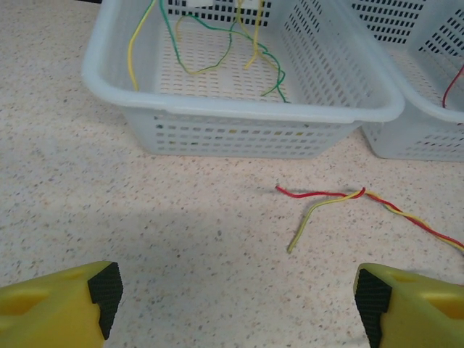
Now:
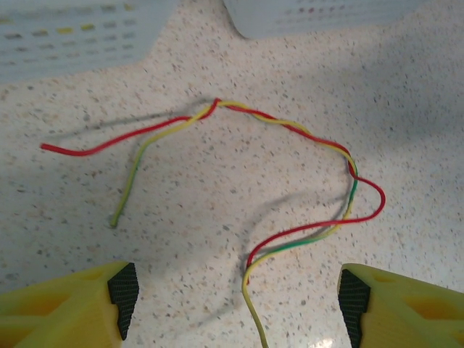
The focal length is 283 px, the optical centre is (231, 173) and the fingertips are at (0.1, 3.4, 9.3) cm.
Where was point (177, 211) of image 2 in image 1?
[330, 255]
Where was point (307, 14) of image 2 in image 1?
[429, 146]
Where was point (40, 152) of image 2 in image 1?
[251, 197]
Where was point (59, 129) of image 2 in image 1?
[262, 187]
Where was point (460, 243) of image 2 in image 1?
out of view
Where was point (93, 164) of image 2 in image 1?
[279, 211]
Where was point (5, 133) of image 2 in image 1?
[235, 182]
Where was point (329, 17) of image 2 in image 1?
[445, 150]
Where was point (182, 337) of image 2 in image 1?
[330, 347]
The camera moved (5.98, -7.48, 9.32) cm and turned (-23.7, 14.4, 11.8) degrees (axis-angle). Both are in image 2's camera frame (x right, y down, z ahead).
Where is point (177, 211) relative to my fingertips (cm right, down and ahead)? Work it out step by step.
Same point in image 1: (330, 255)
Lens distortion: small
Without the rotation = (330, 255) rotated by (23.7, -14.4, -11.8) degrees = (255, 121)
Shift in y = 121 - 211 = -90 px
Pixels from centre = 121 - 173 = -52 px
Depth = (focal length * move down - pixels from centre * move ahead) / shift = (283 * (-7.48) - (-52) * 9.32) / (-90) = (-2116.84 - (-484.64)) / (-90) = -1632.2 / (-90) = 18.1 cm
Right of the camera = (x - centre x) * depth / focal length = (177 - 231) * 18.1 / 283 = -3.5 cm
Down from the camera = (y - centre y) * depth / focal length = (211 - 173) * 18.1 / 283 = 2.4 cm
From the fingertips = (right, down, depth) - fingertips = (-3.5, 2.4, 18.1) - (0.1, 3.4, 9.3) = (-3.6, -1.0, 8.8) cm
Between the fingers? no
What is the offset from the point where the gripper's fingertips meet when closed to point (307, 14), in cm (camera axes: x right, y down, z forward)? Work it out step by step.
Same point in image 1: (429, 146)
Lens distortion: small, but the parallax is too slight for a reliable depth
Depth ~ 21.4 cm
Right of the camera = (x - centre x) * depth / focal length = (307 - 231) * 21.4 / 283 = 5.7 cm
Down from the camera = (y - centre y) * depth / focal length = (14 - 173) * 21.4 / 283 = -12.0 cm
From the fingertips = (right, down, depth) - fingertips = (5.7, -12.0, 21.4) - (0.1, 3.4, 9.3) = (5.6, -15.4, 12.1) cm
Between the fingers? no
